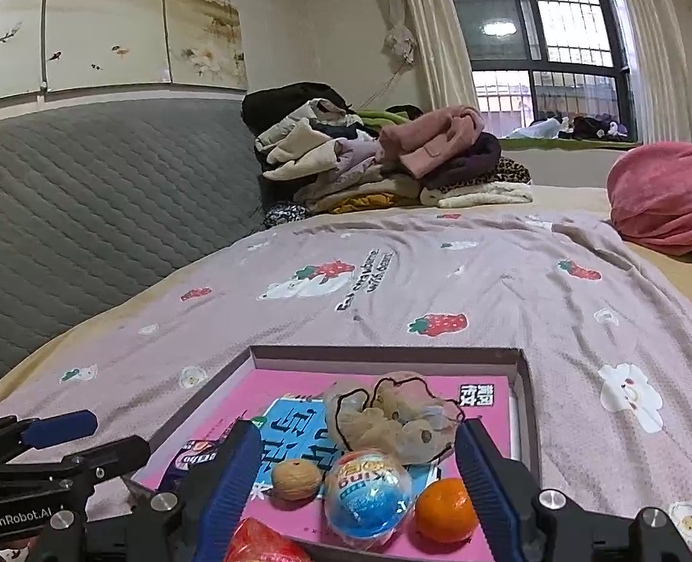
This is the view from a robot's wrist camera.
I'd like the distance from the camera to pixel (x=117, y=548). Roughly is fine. Depth: 5 centimeters.
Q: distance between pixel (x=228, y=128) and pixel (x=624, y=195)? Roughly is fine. The distance is about 135 centimeters.
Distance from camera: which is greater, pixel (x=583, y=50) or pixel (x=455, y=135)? Pixel (x=583, y=50), it's more distant.
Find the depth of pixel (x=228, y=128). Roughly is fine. Close to 135 centimeters.
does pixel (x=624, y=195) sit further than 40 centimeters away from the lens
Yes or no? yes
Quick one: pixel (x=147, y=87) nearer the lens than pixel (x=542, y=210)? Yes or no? no
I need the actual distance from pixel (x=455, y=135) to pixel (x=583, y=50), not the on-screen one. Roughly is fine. They're about 276 centimeters apart.
